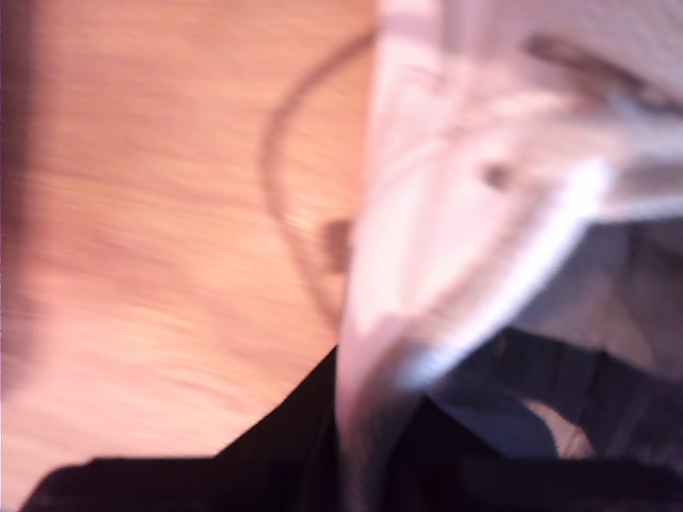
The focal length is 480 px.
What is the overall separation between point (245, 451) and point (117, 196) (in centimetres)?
12.5

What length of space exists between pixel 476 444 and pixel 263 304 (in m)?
0.105

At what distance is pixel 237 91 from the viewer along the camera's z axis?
0.506ft

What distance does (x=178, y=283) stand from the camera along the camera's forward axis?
177mm

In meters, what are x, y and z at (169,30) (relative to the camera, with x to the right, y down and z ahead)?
(-0.056, -0.071, 0.153)

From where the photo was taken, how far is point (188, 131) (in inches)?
6.34

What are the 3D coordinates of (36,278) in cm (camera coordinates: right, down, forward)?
(-12.1, 0.9, 18.9)

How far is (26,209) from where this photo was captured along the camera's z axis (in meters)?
0.181

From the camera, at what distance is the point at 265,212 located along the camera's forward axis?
162 mm

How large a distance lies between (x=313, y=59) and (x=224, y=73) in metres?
0.029

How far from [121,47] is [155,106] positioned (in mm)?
21

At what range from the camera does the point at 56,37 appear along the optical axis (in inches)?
6.34

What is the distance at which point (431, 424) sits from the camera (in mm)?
89

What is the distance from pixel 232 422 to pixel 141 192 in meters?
0.093

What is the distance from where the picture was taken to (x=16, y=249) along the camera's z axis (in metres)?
0.187

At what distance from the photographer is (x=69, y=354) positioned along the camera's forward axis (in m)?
0.197

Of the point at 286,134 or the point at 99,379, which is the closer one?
the point at 286,134

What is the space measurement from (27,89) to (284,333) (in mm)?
123

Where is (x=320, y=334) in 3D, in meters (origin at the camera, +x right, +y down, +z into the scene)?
(-0.010, 0.028, 0.170)
